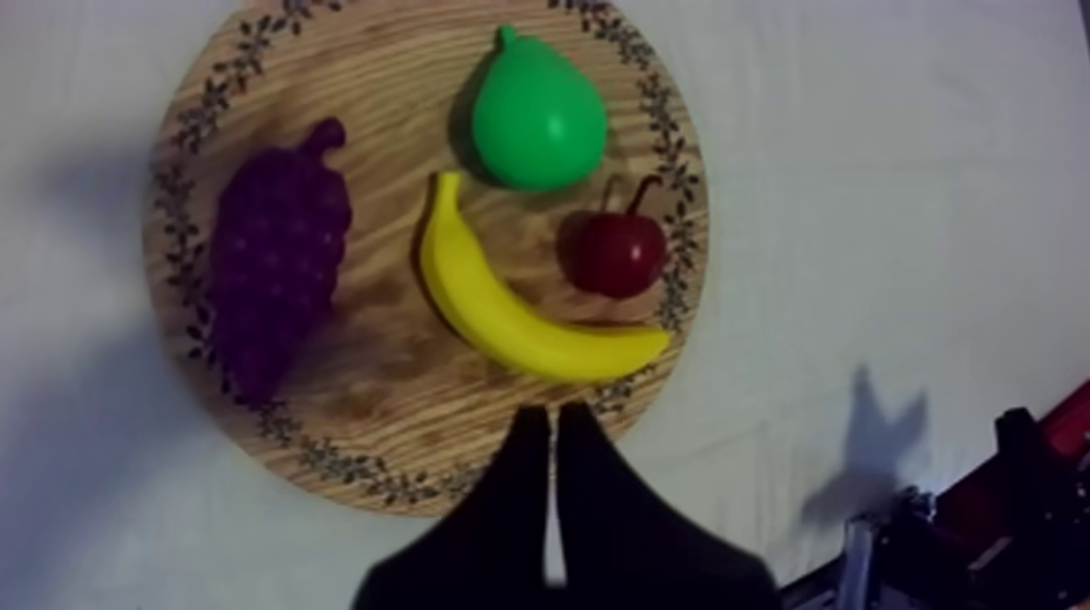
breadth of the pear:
7 cm.
